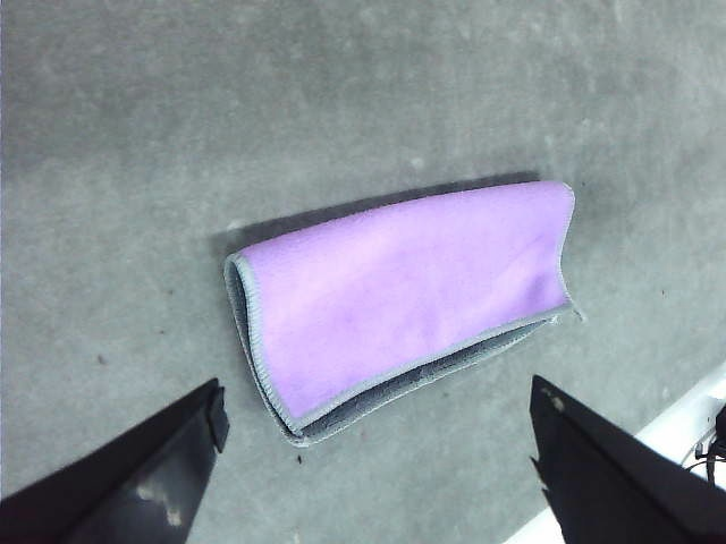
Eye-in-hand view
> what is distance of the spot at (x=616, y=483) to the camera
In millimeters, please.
~87 mm
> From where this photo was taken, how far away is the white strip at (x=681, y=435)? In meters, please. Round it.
~0.56 m
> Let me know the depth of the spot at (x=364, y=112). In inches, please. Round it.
~12 in
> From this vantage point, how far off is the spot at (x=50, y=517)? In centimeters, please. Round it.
~7 cm
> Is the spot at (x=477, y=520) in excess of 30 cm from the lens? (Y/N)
Y
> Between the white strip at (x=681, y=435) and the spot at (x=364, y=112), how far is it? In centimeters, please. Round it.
~50 cm
